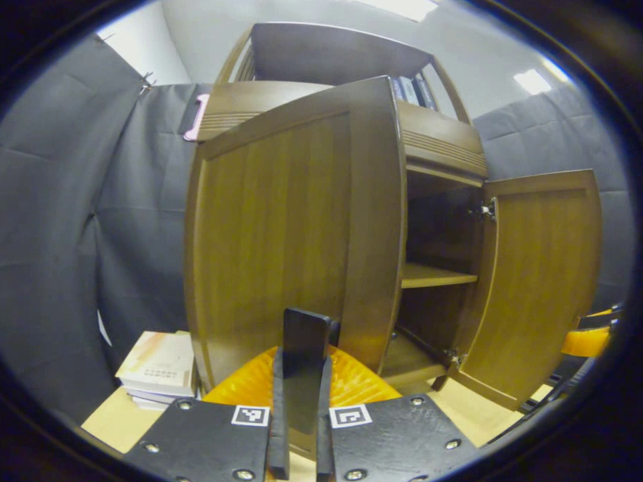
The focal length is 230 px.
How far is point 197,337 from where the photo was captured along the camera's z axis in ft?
0.895

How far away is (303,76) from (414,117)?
555mm

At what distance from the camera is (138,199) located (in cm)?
66.8

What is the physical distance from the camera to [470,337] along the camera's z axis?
15.21 inches

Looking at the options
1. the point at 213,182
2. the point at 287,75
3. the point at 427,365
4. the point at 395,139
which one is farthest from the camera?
the point at 287,75

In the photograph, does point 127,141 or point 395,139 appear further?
point 127,141

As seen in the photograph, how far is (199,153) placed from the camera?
0.279 m

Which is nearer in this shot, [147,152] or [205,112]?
[205,112]

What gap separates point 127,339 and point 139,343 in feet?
1.357

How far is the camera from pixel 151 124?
2.248 ft

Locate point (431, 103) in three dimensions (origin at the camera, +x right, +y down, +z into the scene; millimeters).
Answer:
(357, -477, 507)

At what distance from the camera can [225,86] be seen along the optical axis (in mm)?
289

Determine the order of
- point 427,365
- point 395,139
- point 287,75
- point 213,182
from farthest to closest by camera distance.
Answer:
point 287,75
point 427,365
point 213,182
point 395,139

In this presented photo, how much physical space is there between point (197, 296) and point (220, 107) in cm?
34.8

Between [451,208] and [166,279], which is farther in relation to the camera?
[166,279]

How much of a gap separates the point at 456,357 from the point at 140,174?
4.239 feet

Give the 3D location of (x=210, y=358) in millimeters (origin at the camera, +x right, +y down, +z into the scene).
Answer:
(-167, 210, 272)

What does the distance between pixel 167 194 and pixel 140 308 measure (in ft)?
1.821

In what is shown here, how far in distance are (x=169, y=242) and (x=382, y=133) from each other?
884 millimetres

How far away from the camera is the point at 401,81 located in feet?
1.676

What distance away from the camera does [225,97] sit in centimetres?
28.9

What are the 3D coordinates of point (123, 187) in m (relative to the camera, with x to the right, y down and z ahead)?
(-0.804, -0.251, 0.626)

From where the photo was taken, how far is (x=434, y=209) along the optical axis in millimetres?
608
